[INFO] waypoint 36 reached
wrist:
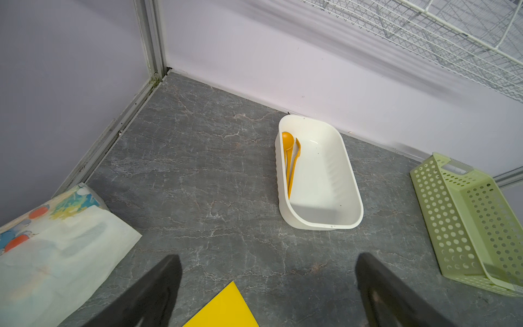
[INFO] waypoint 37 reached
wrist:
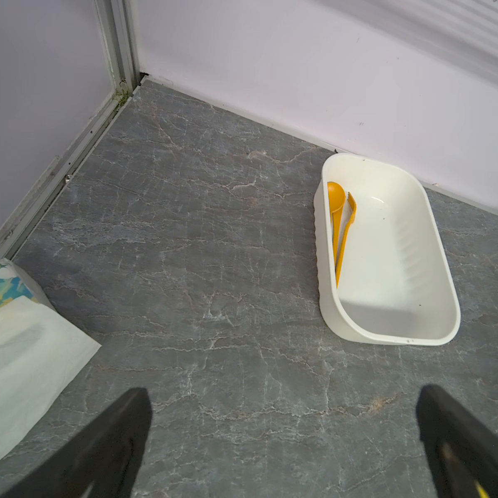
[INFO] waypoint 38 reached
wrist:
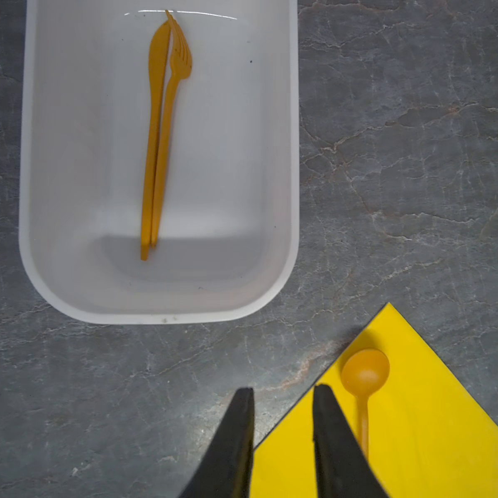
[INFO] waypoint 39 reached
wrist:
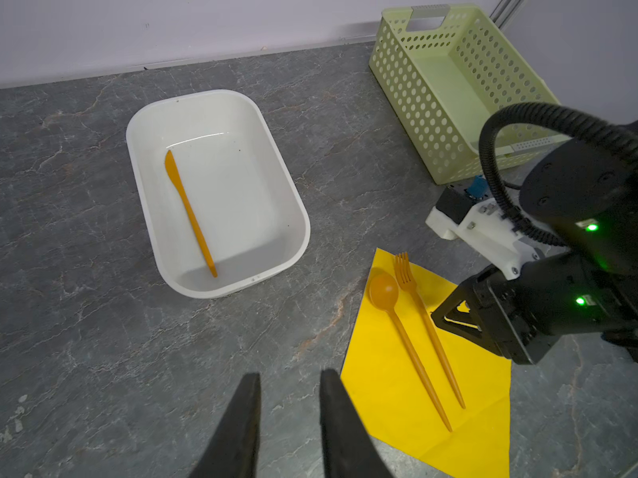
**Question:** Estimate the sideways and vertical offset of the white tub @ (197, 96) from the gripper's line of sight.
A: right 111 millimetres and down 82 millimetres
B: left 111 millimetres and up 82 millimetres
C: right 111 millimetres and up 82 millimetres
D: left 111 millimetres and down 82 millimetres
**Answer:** B

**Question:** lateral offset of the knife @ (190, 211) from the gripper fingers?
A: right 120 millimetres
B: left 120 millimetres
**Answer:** B

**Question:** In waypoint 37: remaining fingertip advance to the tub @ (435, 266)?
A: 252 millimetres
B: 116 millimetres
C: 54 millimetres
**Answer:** A

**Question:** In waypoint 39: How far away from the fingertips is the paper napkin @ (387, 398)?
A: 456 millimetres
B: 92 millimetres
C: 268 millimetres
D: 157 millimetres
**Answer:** C

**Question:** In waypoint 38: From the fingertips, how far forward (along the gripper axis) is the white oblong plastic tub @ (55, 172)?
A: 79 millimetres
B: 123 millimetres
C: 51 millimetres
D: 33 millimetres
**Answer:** B

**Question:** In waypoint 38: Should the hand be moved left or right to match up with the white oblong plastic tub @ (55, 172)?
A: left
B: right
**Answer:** A

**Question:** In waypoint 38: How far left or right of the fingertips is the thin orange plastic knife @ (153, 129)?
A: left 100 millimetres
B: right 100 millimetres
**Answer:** A

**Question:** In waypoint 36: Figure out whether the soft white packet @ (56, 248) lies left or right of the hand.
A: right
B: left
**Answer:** B

